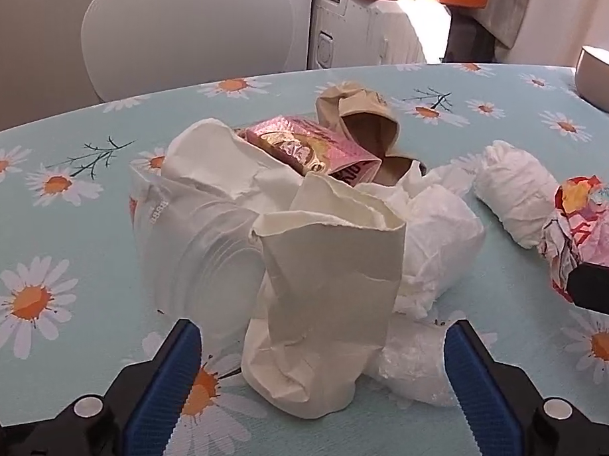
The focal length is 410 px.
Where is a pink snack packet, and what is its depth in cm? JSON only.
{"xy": [314, 152], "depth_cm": 18.8}
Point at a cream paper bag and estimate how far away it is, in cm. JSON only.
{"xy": [331, 284], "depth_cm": 12.9}
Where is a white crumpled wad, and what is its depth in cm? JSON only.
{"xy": [517, 191], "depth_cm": 21.7}
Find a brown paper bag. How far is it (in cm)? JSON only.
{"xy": [367, 122], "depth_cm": 22.3}
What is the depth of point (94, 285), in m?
0.18
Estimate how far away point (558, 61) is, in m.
0.92
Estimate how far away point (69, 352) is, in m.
0.15
